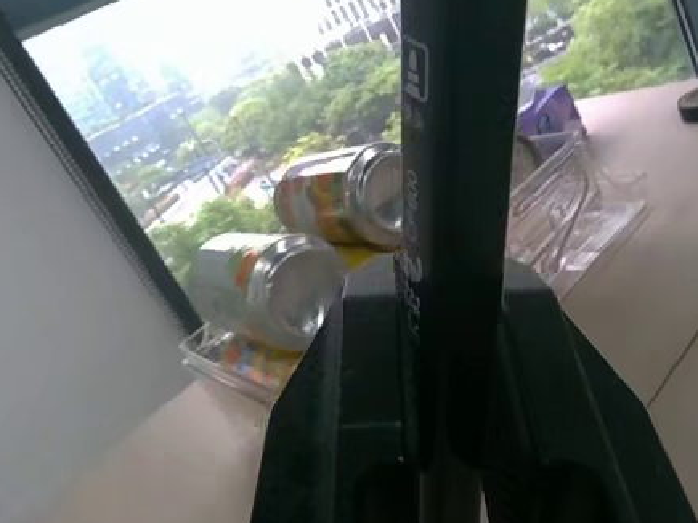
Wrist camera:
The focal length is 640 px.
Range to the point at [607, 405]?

Depth: 2.5 in.

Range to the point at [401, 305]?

Depth: 3.0 in.

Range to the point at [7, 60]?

Depth: 24.9 in.

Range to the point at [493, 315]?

Depth: 2.8 in.

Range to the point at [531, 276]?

Depth: 3.1 in.

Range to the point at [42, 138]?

Depth: 25.7 in.

